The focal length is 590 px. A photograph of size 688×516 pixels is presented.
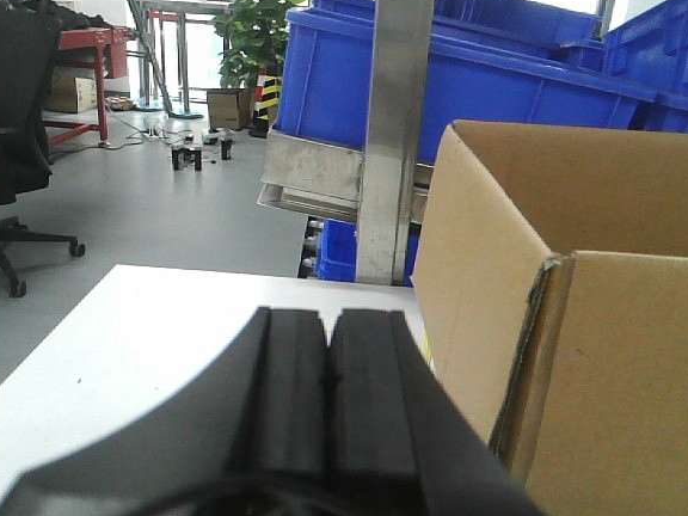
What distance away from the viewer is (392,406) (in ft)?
0.27

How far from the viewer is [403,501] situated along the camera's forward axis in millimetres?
71

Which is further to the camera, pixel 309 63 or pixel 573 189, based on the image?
pixel 309 63

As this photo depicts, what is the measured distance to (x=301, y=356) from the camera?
9.5 centimetres

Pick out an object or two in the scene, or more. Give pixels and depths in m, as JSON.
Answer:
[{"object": "metal shelf post", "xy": [391, 120], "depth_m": 0.683}, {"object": "box", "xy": [619, 357], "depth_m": 0.232}]

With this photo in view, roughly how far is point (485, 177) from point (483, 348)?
9.5 cm

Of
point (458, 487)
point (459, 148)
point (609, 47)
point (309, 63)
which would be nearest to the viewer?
point (458, 487)

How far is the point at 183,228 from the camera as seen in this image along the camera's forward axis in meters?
2.71

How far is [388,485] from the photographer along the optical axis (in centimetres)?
7.1

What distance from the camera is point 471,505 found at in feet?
0.21

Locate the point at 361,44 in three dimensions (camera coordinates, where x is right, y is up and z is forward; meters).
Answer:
(0.021, 0.254, 0.684)

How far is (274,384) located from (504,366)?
0.19 metres

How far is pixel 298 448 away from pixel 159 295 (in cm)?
62.8

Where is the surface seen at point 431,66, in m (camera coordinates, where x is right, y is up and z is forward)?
(0.104, 0.228, 0.689)

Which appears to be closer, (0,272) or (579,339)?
(579,339)

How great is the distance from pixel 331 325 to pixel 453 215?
1.088 feet

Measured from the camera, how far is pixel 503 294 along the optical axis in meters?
0.27

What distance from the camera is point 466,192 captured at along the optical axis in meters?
0.36
